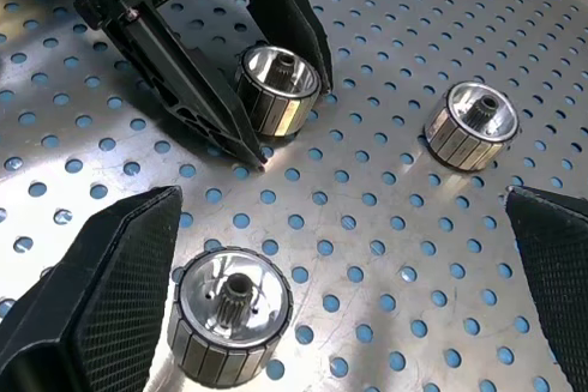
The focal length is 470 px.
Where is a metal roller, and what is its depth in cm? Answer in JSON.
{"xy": [471, 124], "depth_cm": 20.5}
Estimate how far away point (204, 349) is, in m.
0.13
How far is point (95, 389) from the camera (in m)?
0.06
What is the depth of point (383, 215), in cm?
19.5
